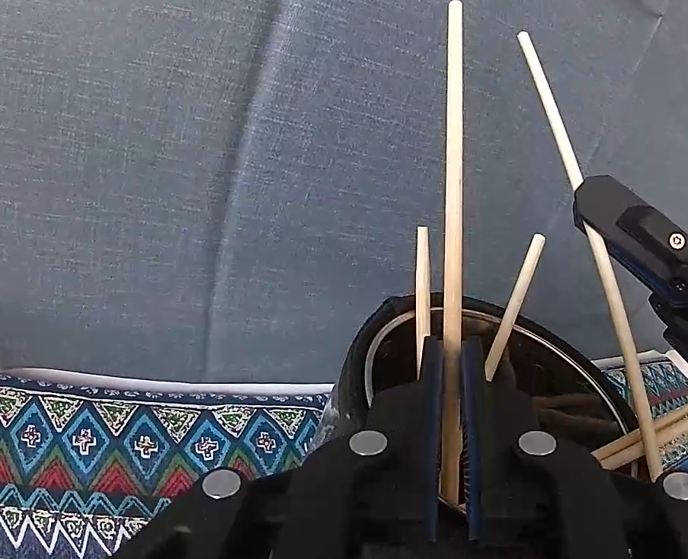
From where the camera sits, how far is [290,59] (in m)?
0.18

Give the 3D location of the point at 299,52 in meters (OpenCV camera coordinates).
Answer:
(-0.022, -0.091, 0.176)

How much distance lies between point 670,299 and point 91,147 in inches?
9.29

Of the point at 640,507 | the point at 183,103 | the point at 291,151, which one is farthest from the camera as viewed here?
the point at 291,151

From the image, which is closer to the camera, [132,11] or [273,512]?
[273,512]

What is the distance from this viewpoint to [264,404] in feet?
0.99

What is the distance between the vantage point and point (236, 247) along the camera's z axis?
232 mm

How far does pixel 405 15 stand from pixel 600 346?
0.40 meters

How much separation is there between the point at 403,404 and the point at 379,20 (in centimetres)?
15.5

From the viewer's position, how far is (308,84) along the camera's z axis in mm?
186

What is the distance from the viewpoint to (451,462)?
0.397ft

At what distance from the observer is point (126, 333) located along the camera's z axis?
0.25m

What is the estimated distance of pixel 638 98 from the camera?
23.5cm

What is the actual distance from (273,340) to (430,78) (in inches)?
6.90

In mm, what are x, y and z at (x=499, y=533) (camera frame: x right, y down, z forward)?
(23, 42, 65)

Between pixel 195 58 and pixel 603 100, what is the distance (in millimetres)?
223

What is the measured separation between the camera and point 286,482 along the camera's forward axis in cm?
8.0

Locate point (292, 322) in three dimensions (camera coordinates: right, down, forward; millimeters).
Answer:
(-31, 26, 279)

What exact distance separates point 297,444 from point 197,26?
9.43 inches

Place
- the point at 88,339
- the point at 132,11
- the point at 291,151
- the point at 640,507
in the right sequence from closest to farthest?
the point at 640,507 → the point at 132,11 → the point at 291,151 → the point at 88,339

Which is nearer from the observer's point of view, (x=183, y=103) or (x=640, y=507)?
(x=640, y=507)

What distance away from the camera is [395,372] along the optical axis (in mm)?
153

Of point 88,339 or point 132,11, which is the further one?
point 88,339
